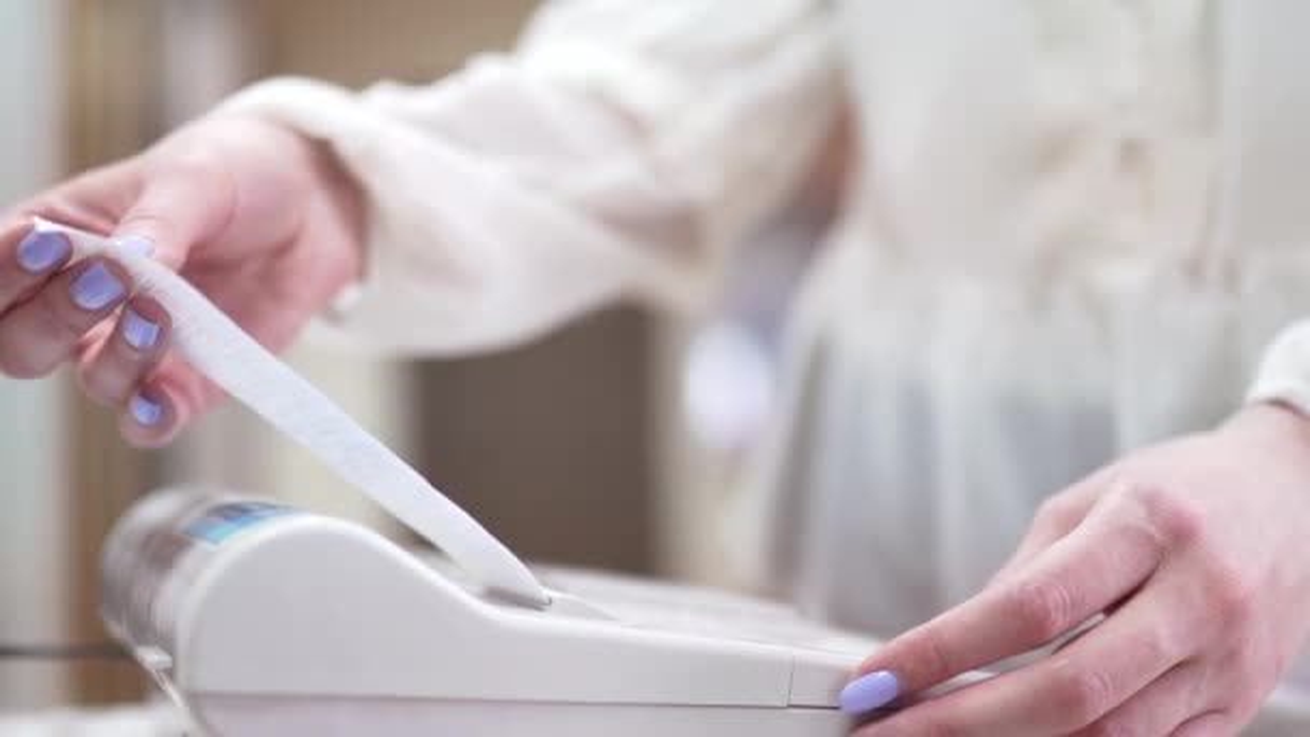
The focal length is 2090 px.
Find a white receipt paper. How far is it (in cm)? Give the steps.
Position in the image: (311, 421)
Endpoints: (35, 218), (544, 606)
Apparent size = √((544 - 35)² + (606 - 218)²) = 640 px
True size ≈ 15.0 cm
Distance = focal length × true size / apparent size = 2090 × 15.0 / 640 = 49.0 cm
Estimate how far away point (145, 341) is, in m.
0.502
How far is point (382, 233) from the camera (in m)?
0.700
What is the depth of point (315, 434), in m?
0.489
